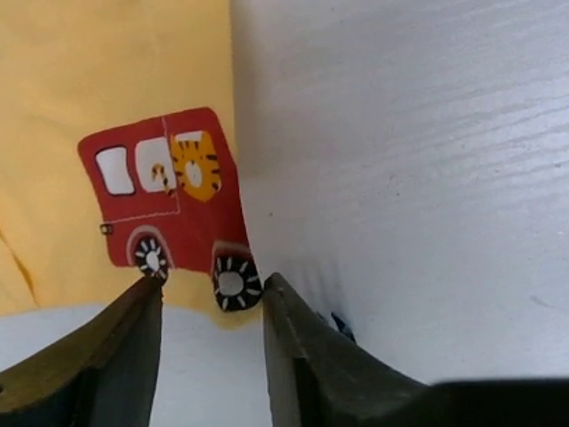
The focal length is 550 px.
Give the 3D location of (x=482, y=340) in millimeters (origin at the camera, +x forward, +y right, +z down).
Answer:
(208, 72, 46)

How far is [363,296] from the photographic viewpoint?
20.4 cm

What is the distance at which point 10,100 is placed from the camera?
181mm

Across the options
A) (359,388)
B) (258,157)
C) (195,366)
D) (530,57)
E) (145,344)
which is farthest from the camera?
(195,366)

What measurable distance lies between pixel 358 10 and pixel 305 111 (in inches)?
1.30

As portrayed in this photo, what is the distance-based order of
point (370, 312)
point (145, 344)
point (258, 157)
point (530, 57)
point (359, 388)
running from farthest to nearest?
1. point (370, 312)
2. point (258, 157)
3. point (530, 57)
4. point (145, 344)
5. point (359, 388)

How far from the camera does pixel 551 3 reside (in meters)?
0.150

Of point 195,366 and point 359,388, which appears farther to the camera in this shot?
point 195,366

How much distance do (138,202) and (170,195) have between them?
0.047ft

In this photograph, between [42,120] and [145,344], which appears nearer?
[145,344]

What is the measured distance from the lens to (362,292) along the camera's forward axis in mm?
203

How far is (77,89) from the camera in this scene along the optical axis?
0.176m

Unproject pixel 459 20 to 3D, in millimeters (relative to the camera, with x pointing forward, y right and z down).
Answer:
(154, 47, -53)

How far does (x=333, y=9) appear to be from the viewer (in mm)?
156

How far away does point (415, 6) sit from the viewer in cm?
15.4

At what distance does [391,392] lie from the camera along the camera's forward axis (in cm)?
7.2

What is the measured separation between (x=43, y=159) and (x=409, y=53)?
12.9 cm

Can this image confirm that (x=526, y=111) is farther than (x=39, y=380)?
Yes

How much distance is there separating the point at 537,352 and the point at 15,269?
0.674ft

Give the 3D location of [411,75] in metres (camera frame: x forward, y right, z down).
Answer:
(0.163, 0.036, -0.040)

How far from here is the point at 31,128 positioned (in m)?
0.185

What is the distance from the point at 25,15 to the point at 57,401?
0.142 meters

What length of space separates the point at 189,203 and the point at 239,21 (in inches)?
2.43
